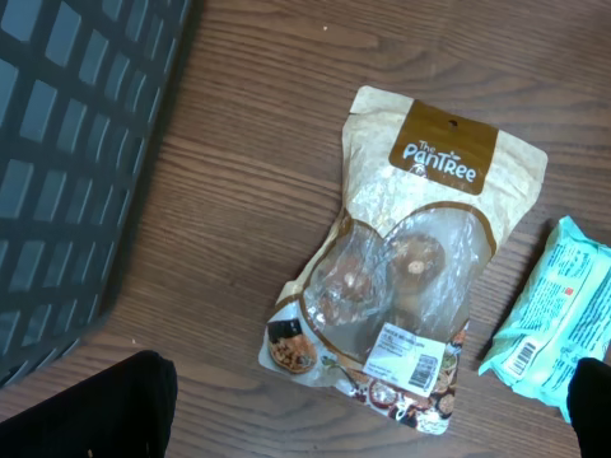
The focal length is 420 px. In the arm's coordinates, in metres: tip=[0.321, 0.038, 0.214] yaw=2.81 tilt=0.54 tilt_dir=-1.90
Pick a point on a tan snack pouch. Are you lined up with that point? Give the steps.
Tan snack pouch: at (364, 330)
Going straight down, the gripper lands at: (366, 302)
Error right in the picture ≈ -0.002 m
Error up in the picture ≈ -0.019 m
Picture right, in the arm's axes = (cos(yaw), sin(yaw)) = (cos(2.81), sin(2.81)) = (-0.946, 0.326)
Picture up, in the arm's axes = (-sin(yaw), cos(yaw)) = (-0.326, -0.946)
Move = error right × picture right + error up × picture up = -0.002 × (-0.946, 0.326) + (-0.019) × (-0.326, -0.946) = (0.008, 0.017) m
Goal = tip + move = (0.321, 0.038) + (0.008, 0.017) = (0.329, 0.055) m
Distance to move = √(0.008² + 0.017²) = 0.019 m
Lined up (within 0.02 m)? 0.019 < 0.02, so yes
